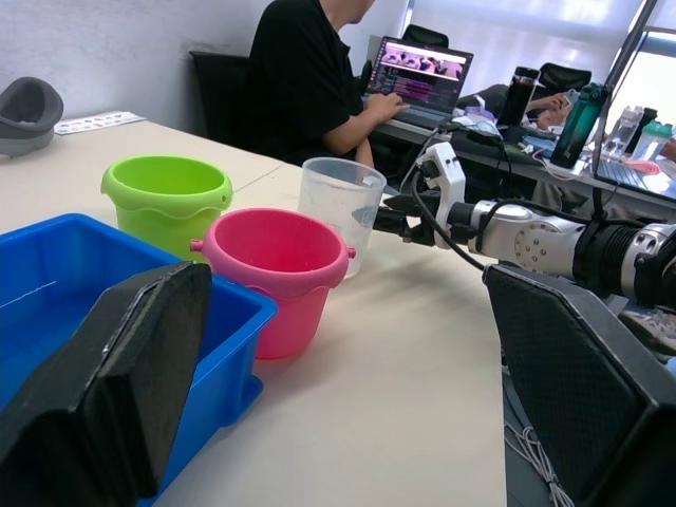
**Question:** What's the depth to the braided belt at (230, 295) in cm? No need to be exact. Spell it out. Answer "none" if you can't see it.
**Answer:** none

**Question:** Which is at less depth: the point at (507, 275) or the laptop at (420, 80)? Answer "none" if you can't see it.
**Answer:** the point at (507, 275)

